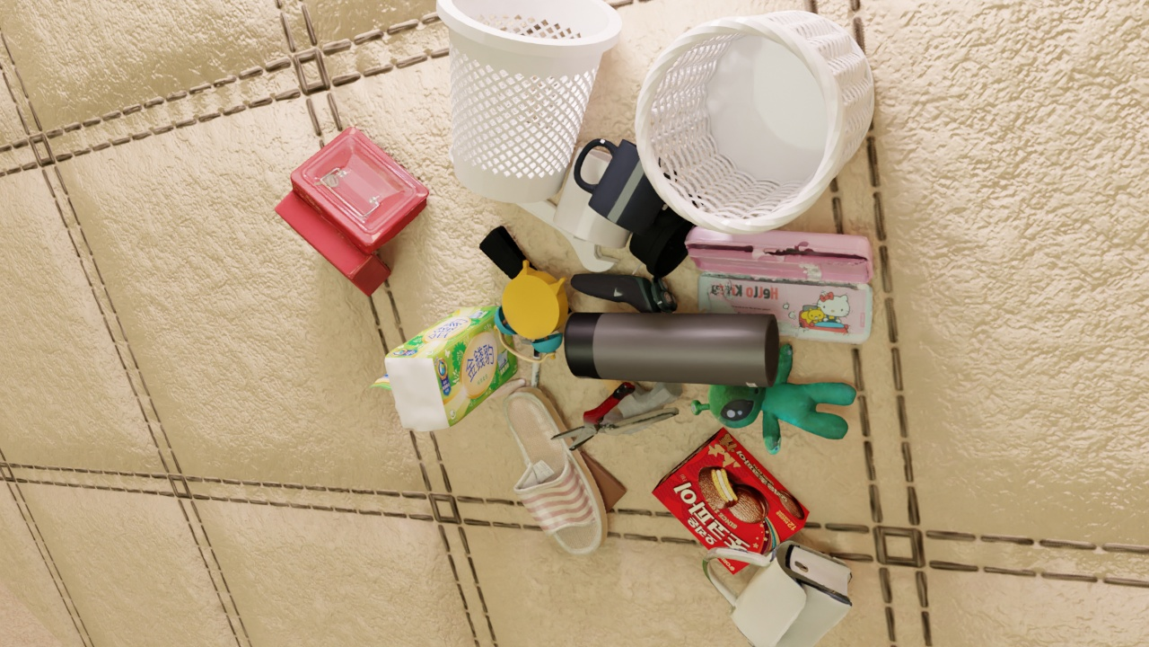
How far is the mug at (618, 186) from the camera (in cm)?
87.3
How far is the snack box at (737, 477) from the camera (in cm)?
107.4
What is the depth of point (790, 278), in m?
0.896
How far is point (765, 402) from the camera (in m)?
0.943
